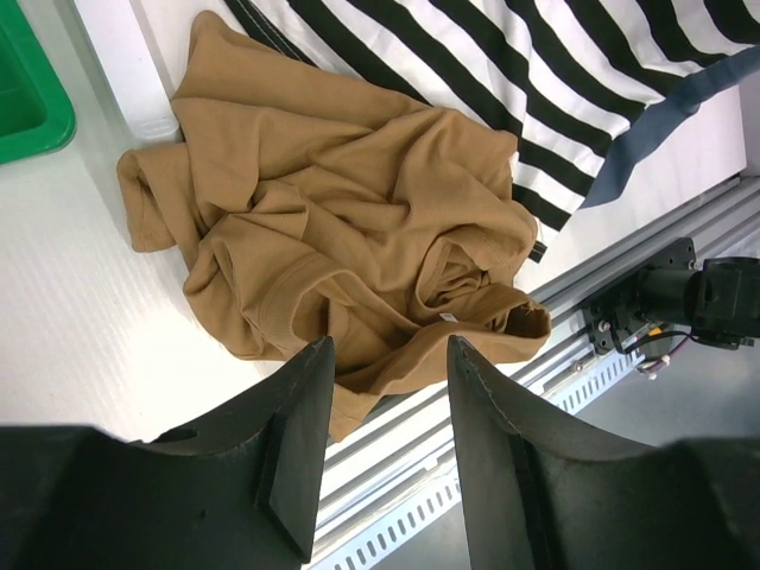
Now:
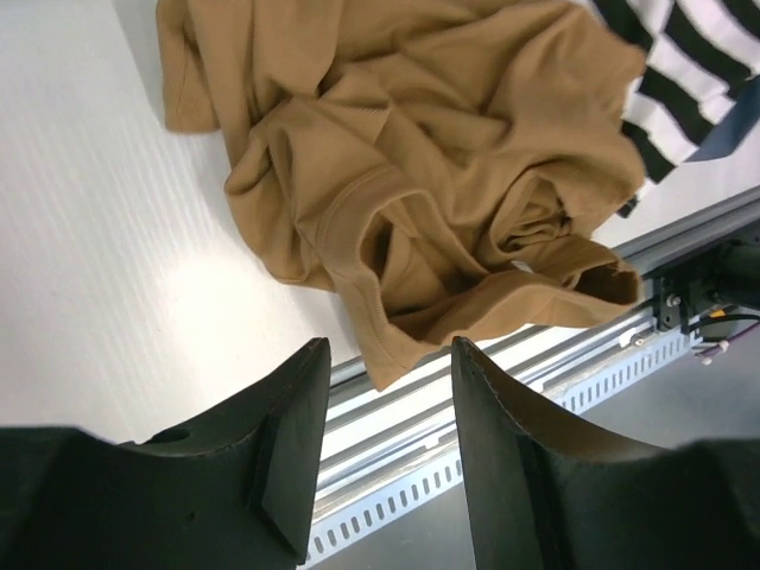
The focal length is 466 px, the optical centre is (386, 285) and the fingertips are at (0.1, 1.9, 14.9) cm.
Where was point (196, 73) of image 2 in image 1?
[151, 207]
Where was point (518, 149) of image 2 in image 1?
[419, 225]
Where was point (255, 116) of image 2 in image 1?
[203, 231]
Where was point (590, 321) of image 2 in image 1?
[522, 356]
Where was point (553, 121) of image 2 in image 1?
[443, 200]
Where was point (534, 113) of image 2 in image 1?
[427, 196]
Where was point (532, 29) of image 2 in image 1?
[416, 132]
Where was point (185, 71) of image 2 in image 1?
[143, 207]
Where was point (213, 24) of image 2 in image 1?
[159, 173]
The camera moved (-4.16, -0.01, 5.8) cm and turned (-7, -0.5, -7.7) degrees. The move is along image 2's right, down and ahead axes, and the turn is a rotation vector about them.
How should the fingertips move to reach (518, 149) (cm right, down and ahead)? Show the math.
In image 1: (419, 225)
Lens distortion: small
With the camera's turn undone = (419, 225) rotated by (7, 0.5, 7.7) degrees = (436, 171)
Shift in x = 436 - 518 = -82 px
Pixels from centre = 436 - 386 = 50 px
Depth = (focal length * move right - pixels from centre * move ahead) / shift = (466 * (-4.16) - 50 * 5.8) / (-82) = (-1938.56 - 290) / (-82) = -2228.56 / (-82) = 27.2 cm
Right of the camera = (x - centre x) * depth / focal length = (518 - 386) * 27.2 / 466 = 7.7 cm
Down from the camera = (y - centre y) * depth / focal length = (149 - 285) * 27.2 / 466 = -7.9 cm
Offset = (right, down, depth) - fingertips = (7.7, -7.9, 27.2) - (0.1, 1.9, 14.9) = (7.6, -9.8, 12.3) cm
Is that point where the fingertips would close? no
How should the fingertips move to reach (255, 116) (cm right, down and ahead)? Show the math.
In image 1: (203, 231)
Lens distortion: small
With the camera's turn undone = (203, 231) rotated by (7, 0.5, 7.7) degrees = (216, 148)
Shift in x = 216 - 255 = -39 px
Pixels from centre = 216 - 386 = -170 px
Depth = (focal length * move right - pixels from centre * move ahead) / shift = (466 * (-4.16) - (-170) * 5.8) / (-39) = (-1938.56 - (-986)) / (-39) = -952.56 / (-39) = 24.4 cm
Right of the camera = (x - centre x) * depth / focal length = (255 - 386) * 24.4 / 466 = -6.9 cm
Down from the camera = (y - centre y) * depth / focal length = (116 - 285) * 24.4 / 466 = -8.8 cm
Offset = (right, down, depth) - fingertips = (-6.9, -8.8, 24.4) - (0.1, 1.9, 14.9) = (-7.0, -10.7, 9.5) cm
Is that point where the fingertips would close? no
